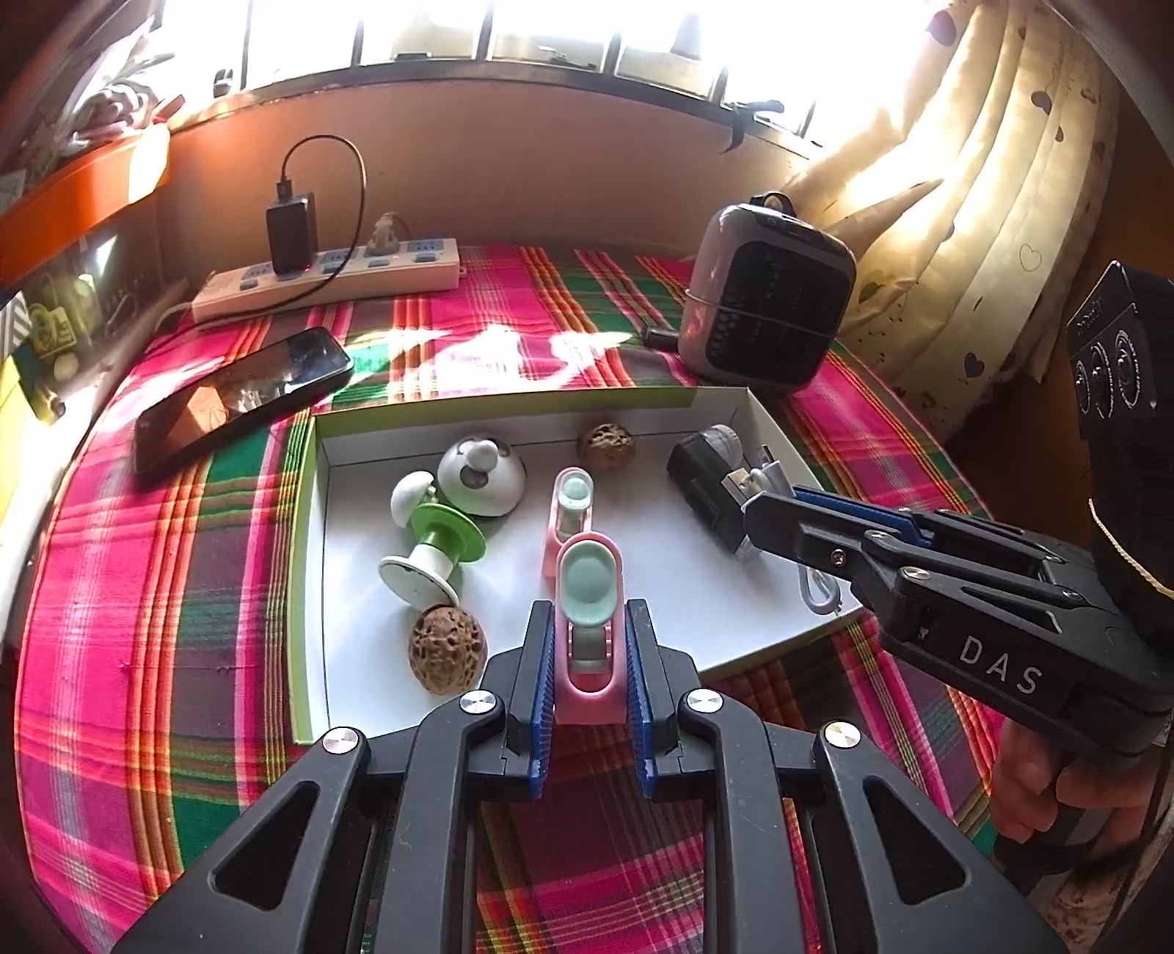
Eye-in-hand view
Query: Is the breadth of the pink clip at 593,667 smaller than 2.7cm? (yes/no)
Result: Yes.
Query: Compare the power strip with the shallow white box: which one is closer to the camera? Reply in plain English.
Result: The shallow white box, it seems.
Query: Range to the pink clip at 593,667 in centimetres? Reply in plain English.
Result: About 10cm.
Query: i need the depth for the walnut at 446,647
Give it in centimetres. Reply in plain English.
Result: The camera is 13cm from the walnut at 446,647.
